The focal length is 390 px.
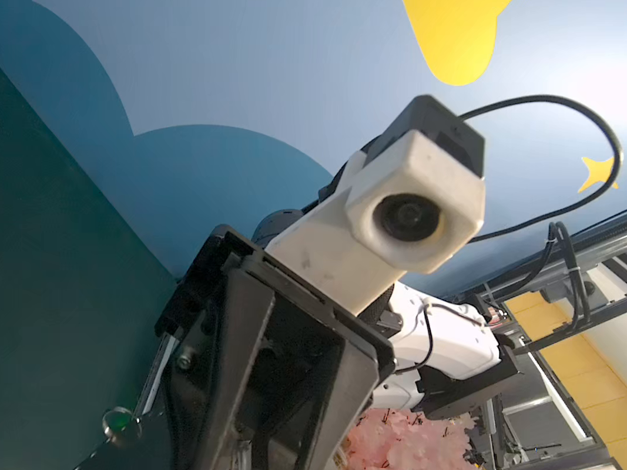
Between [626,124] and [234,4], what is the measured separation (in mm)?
588

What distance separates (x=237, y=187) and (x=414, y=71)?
0.307m

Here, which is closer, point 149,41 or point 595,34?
point 149,41

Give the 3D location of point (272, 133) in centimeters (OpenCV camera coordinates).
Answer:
(-7.1, -14.6, 62.9)

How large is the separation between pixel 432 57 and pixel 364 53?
0.309 feet

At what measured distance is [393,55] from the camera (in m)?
0.602

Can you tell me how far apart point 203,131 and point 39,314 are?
349 mm

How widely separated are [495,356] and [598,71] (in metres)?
0.423

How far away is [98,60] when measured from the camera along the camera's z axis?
546 mm

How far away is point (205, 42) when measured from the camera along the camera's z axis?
1.834 feet

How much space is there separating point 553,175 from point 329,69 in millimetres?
391

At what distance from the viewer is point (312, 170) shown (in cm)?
66.5

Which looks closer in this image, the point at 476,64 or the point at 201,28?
the point at 201,28

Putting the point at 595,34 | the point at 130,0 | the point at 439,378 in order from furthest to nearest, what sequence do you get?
1. the point at 595,34
2. the point at 130,0
3. the point at 439,378

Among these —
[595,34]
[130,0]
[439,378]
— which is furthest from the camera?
[595,34]

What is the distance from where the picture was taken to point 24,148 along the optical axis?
46.8cm

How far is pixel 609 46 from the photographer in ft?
2.073

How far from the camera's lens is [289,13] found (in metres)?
0.560

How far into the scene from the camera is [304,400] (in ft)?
0.582

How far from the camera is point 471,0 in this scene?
23.00 inches

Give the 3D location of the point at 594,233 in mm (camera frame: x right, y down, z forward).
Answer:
(450, 2, 755)

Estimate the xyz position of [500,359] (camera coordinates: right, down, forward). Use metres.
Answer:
(0.196, 0.128, 0.466)
